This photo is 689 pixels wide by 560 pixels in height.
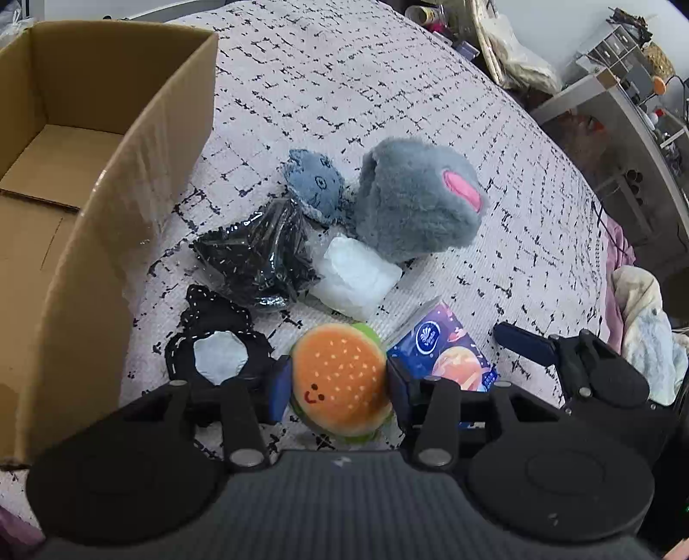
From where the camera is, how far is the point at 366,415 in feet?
0.422

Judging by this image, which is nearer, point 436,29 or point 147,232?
point 147,232

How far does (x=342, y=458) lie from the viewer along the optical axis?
0.060 m

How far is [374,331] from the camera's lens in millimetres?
190

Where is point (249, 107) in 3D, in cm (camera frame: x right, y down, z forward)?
(-7.7, -15.1, 22.9)

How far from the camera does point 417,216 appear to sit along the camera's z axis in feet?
0.520

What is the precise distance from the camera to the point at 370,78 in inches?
11.86

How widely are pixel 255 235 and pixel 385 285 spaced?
0.076m

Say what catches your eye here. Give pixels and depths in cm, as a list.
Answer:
- open cardboard box [129, 142]: 8.1 cm
- small blue-grey plush [315, 181]: 19.6 cm
- bed [531, 187]: 36.3 cm
- grey plush slipper [418, 198]: 15.6 cm
- plush hamburger [340, 384]: 13.1 cm

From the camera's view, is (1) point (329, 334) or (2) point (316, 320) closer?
(1) point (329, 334)

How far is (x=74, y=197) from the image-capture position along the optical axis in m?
0.143

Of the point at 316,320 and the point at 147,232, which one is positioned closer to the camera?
the point at 147,232

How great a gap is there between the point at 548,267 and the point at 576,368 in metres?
0.173

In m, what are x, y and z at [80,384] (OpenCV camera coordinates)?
(-0.085, 0.032, 0.075)

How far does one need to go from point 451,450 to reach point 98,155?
0.812 ft

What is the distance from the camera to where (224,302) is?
0.157 m

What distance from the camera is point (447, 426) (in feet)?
0.235

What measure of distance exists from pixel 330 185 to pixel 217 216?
2.98 inches
